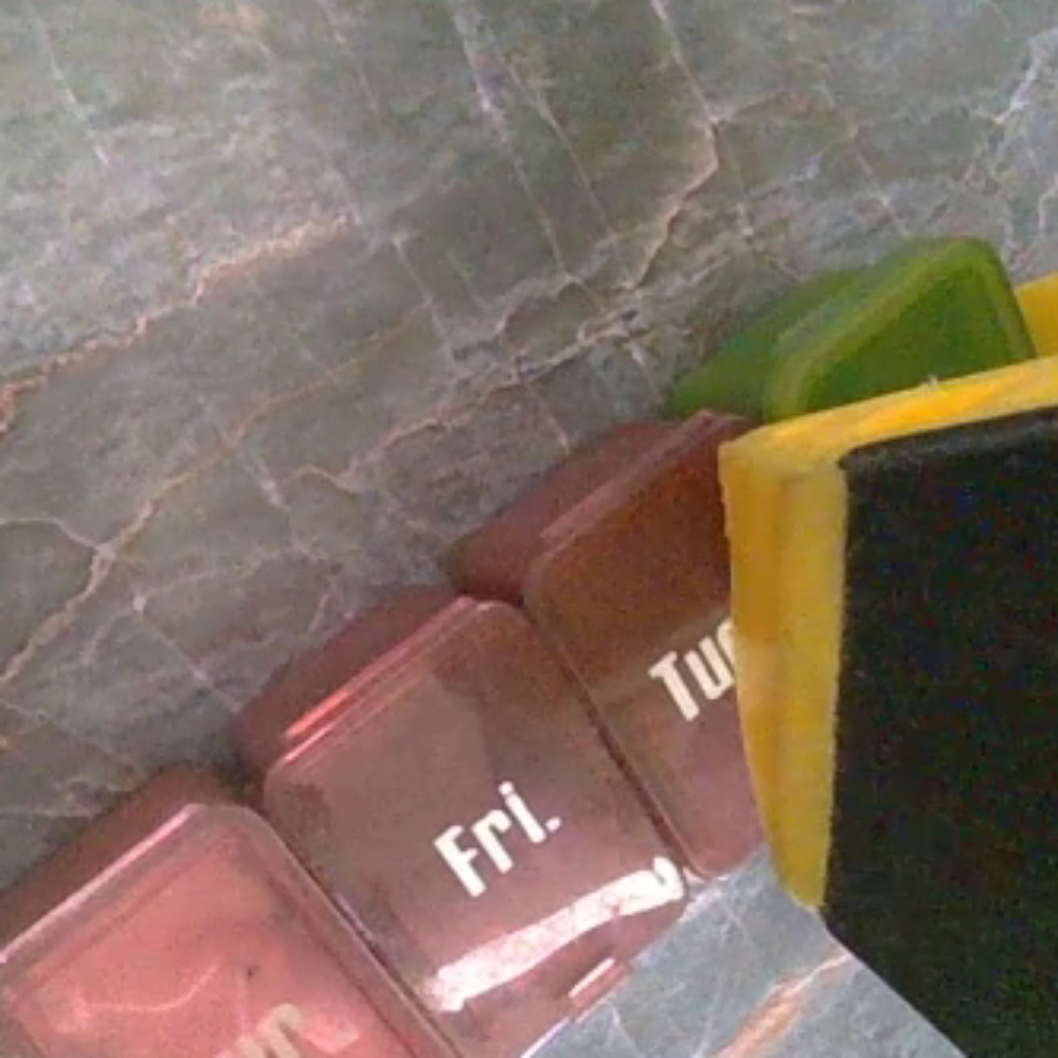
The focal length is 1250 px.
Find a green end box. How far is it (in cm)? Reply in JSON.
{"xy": [878, 332], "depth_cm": 11.4}
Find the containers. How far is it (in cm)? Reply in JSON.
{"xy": [405, 875], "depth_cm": 10.9}
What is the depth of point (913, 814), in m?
0.082
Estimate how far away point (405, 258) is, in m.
0.121
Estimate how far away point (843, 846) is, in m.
0.088
